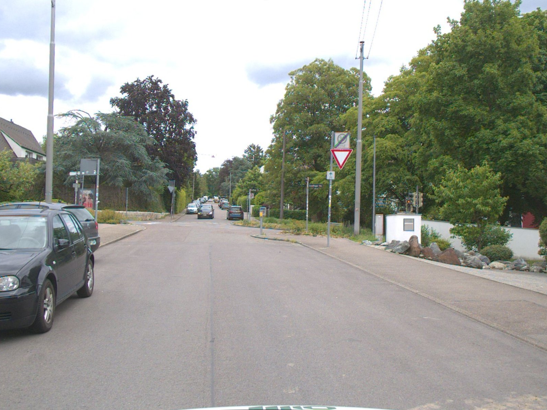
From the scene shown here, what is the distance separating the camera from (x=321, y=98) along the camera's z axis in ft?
184

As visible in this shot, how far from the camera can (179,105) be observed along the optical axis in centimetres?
7244

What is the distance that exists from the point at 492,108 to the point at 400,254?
60.6 ft

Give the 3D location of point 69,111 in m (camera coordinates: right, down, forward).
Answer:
(-20.18, -8.81, 54.21)

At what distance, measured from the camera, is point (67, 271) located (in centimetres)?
727

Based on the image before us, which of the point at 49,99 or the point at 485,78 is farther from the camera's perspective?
the point at 485,78

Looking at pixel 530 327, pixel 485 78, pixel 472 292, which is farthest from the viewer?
pixel 485 78

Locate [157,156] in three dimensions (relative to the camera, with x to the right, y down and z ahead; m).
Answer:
(-14.90, -5.90, 70.54)

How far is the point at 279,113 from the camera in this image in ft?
199

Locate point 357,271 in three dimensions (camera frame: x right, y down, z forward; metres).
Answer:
(2.01, 1.53, 13.27)

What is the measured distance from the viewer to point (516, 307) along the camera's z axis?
8.68 metres

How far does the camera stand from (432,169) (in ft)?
102

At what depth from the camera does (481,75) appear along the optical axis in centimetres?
2970

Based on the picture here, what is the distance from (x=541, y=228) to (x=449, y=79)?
1258cm

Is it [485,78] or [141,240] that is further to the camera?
[485,78]

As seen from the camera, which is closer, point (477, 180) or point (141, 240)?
point (141, 240)

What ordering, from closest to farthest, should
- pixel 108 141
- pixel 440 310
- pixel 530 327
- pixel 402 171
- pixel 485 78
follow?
1. pixel 530 327
2. pixel 440 310
3. pixel 485 78
4. pixel 402 171
5. pixel 108 141

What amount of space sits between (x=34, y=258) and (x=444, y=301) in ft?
20.8

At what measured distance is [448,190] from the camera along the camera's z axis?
84.0 ft

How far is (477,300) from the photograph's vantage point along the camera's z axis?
365 inches

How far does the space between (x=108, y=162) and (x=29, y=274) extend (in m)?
48.3

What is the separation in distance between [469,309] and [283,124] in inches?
2025

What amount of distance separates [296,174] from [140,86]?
28890 millimetres
